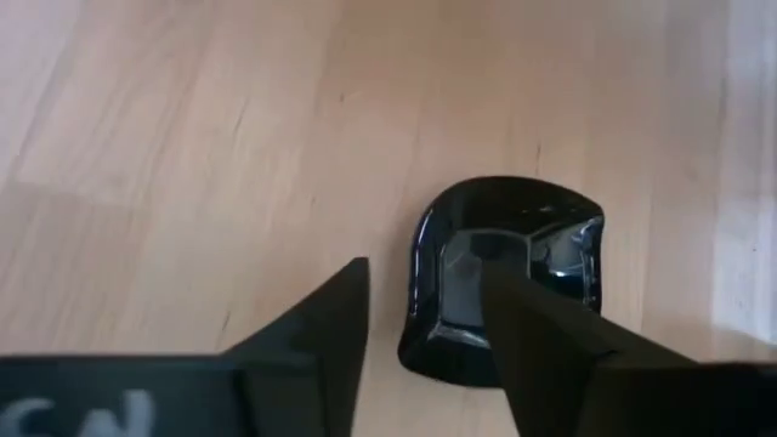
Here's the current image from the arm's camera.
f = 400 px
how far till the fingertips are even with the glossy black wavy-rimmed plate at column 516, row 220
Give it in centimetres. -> Approximately 5 cm
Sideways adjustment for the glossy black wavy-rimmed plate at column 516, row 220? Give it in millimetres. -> 40 mm right
